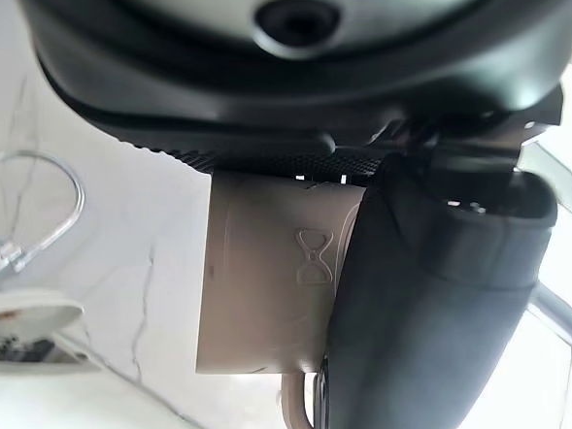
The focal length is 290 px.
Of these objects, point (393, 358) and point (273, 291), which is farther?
point (273, 291)

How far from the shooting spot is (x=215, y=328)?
90 mm

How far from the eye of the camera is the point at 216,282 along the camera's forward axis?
90mm

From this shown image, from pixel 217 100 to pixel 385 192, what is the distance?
3.8 centimetres

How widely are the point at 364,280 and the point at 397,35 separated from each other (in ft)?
0.16

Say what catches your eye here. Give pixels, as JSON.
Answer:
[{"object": "handle", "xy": [296, 413]}]

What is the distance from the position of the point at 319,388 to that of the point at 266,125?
0.257ft

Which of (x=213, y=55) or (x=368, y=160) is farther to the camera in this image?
(x=368, y=160)

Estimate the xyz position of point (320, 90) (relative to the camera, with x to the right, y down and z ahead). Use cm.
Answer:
(0.6, -2.0, 5.0)

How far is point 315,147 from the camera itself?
0.06 meters

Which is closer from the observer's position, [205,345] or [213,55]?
[213,55]

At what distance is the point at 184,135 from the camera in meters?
0.06

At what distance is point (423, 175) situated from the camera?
5.6 centimetres

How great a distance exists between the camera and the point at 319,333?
0.286ft

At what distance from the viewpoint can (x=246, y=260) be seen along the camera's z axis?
9.0 cm

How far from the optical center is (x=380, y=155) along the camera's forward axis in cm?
7.3

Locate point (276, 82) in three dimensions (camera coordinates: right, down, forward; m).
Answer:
(-0.001, -0.021, 0.050)

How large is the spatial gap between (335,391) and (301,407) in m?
0.02
